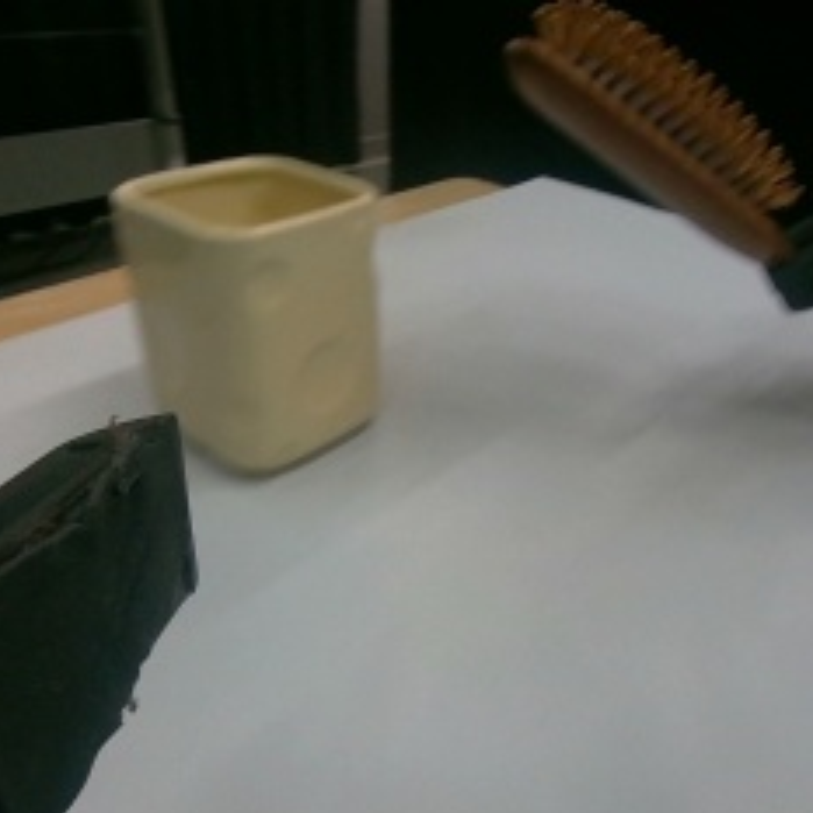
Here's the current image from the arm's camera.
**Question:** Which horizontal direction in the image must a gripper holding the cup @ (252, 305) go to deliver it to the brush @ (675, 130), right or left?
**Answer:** right

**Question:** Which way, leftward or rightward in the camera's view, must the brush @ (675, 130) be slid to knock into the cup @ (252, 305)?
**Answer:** leftward

